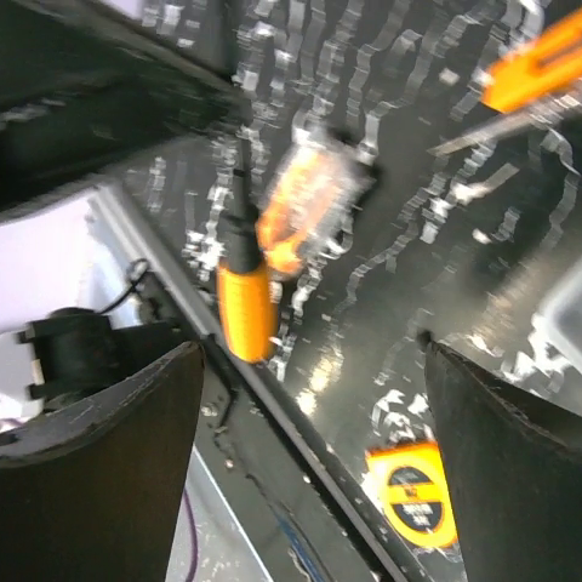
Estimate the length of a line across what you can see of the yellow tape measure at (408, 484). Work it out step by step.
True size ≈ 5.9 cm
Endpoints: (401, 447), (422, 546)
Size in the image = √((422 − 401)² + (546 − 447)²) = 101 px
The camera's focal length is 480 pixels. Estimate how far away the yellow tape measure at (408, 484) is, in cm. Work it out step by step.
Distance = focal length × true size ÷ size in the image = 480 × 5.9 ÷ 101 = 28.0 cm
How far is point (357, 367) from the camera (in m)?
0.33
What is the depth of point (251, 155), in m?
0.40
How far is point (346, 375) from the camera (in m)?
0.34
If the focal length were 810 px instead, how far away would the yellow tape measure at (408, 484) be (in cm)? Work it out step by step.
Distance = focal length × true size ÷ size in the image = 810 × 5.9 ÷ 101 = 47.3 cm
